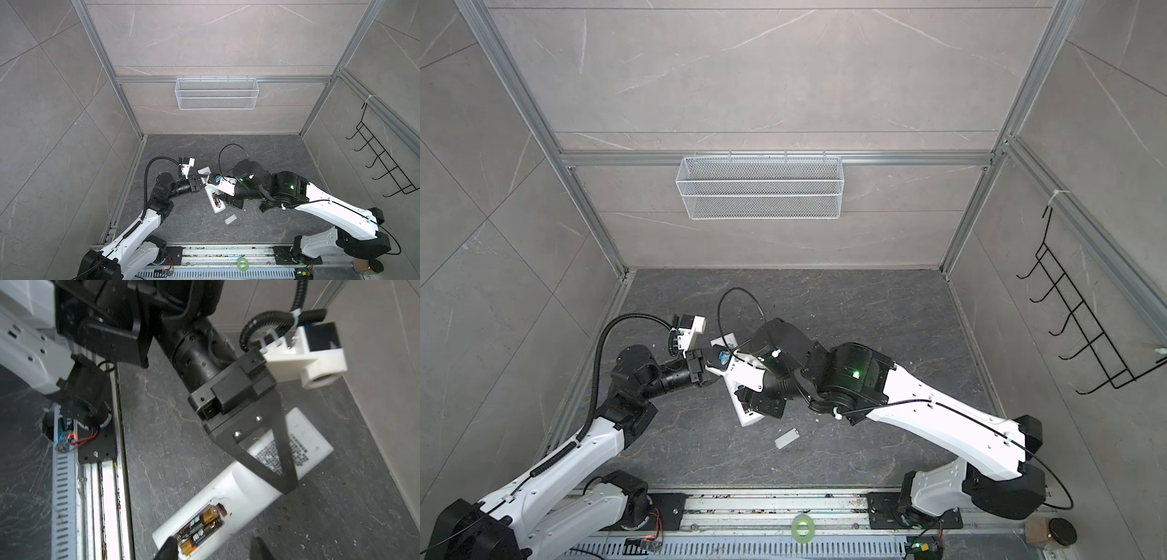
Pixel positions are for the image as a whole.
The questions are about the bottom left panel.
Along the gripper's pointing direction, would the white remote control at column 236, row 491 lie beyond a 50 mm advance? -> yes
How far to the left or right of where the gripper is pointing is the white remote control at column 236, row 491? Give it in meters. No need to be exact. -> right by 0.02 m
